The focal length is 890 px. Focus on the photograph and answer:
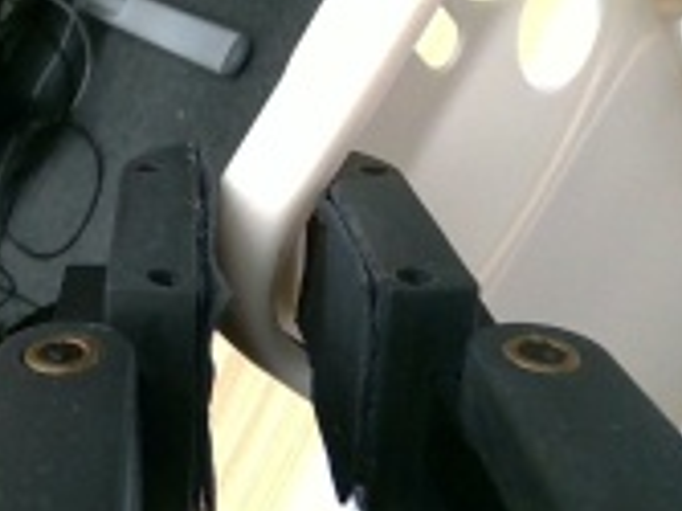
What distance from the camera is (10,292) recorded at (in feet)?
5.073

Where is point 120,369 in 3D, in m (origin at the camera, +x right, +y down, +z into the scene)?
(-0.018, 0.009, 0.071)

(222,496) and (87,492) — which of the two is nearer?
(87,492)

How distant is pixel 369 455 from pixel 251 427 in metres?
0.262

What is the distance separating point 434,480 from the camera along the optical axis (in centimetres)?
8.5

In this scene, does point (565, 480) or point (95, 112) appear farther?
point (95, 112)

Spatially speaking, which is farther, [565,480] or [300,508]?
[300,508]

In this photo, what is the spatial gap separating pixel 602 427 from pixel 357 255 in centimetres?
2.7

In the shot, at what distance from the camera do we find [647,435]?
2.71 inches

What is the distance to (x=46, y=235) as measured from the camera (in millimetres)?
1528

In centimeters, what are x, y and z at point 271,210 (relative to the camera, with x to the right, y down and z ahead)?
(-0.8, -0.5, 9.5)

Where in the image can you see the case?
[581,120]

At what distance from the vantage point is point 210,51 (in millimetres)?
1354

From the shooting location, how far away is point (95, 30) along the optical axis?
161.5 centimetres

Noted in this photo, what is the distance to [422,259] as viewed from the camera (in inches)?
3.33

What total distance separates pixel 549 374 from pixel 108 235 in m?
1.409

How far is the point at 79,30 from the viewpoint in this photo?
162.7cm

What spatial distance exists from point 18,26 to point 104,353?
1.835m
